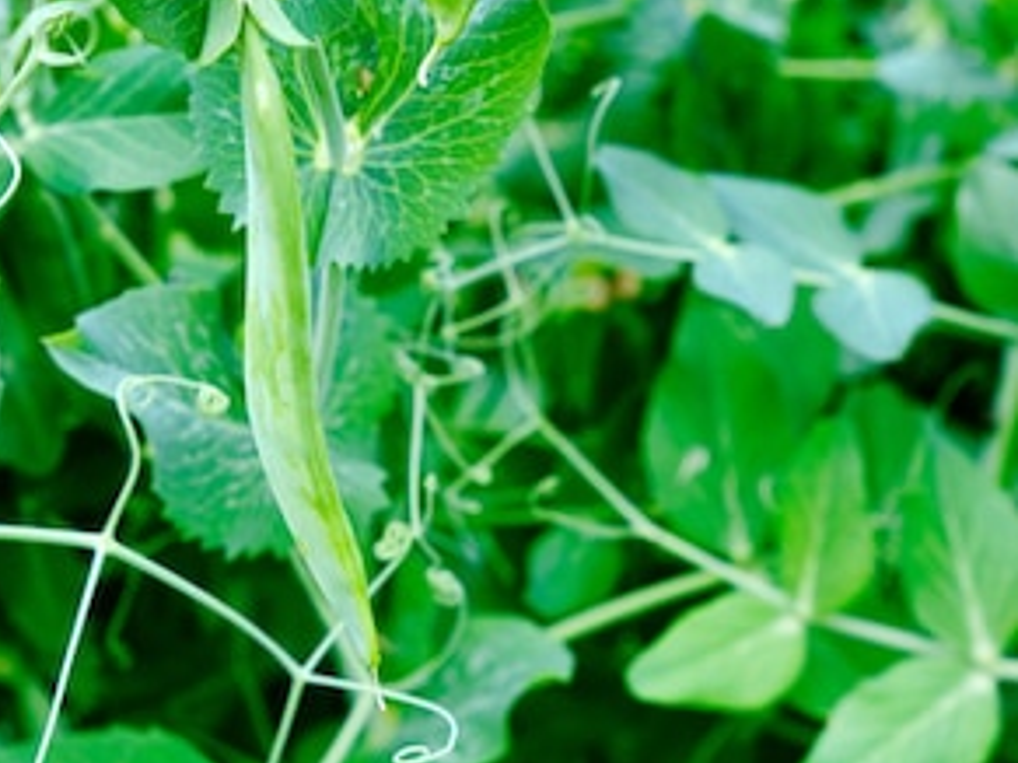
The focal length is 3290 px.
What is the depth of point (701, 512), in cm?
52.8
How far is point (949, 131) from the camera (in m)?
0.566
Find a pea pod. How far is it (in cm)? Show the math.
Position in the image: (292, 358)
Edges: (243, 22), (369, 666)
Apparent size = √((369 − 243)² + (666 − 22)²) = 656 px
Actual size ≈ 7.6 cm
Distance = focal length × actual size / apparent size = 3290 × 7.6 / 656 = 38.1 cm
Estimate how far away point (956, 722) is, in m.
0.503
